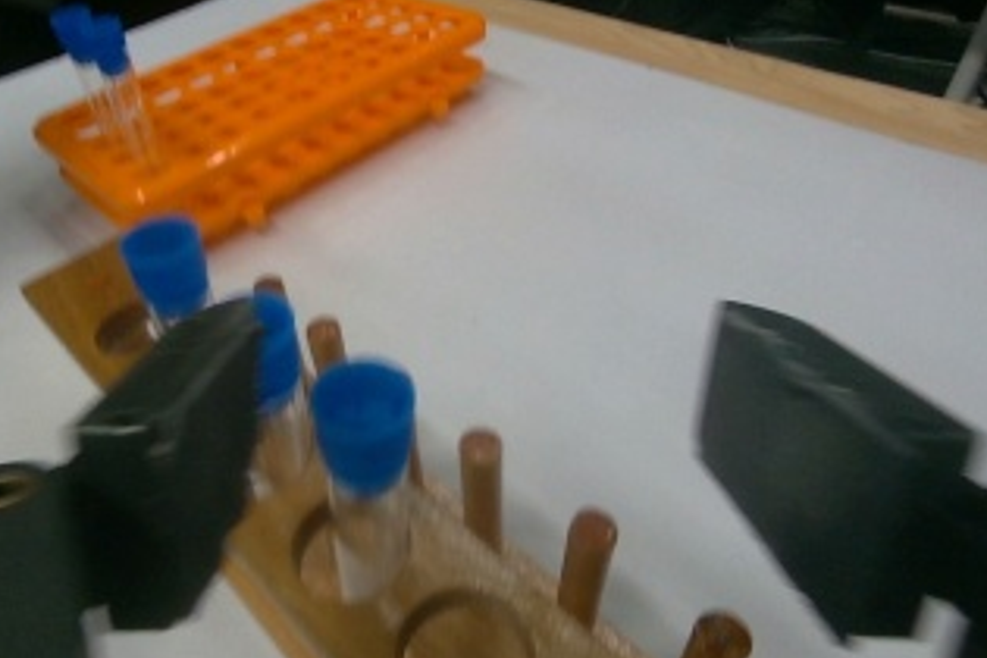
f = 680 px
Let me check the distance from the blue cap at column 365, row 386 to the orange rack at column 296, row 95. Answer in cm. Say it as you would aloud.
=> twenty-nine centimetres
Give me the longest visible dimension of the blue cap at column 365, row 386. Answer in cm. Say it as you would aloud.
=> two centimetres
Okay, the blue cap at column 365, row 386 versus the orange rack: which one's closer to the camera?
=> the blue cap
